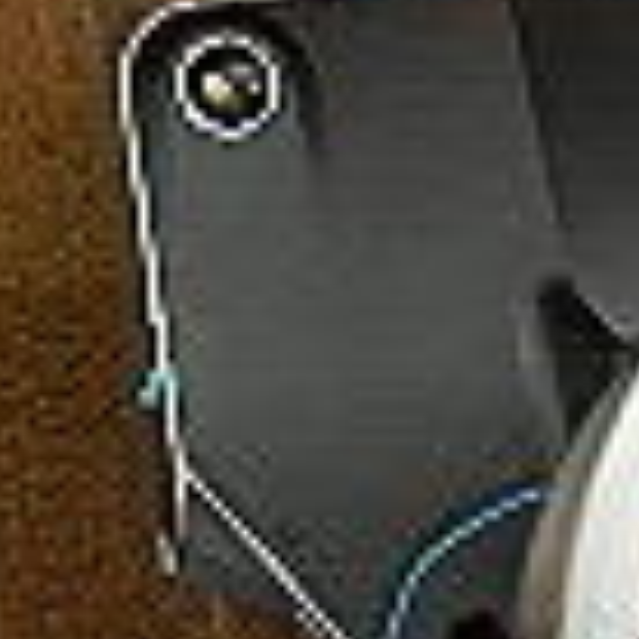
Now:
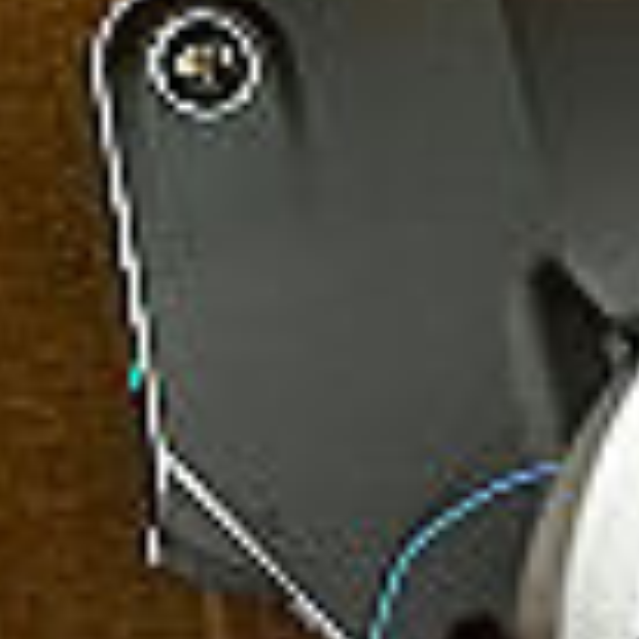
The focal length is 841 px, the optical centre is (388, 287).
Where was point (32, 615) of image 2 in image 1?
out of view
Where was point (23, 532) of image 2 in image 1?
out of view
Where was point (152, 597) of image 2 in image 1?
out of view
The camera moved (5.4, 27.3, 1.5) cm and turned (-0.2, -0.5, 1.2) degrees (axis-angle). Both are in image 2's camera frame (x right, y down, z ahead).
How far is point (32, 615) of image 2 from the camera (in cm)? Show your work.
Match in image 1: out of view, so can't triangulate
Estimated depth ≈ 66.6 cm
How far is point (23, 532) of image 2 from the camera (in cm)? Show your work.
Match in image 1: out of view, so can't triangulate
Estimated depth ≈ 66.4 cm
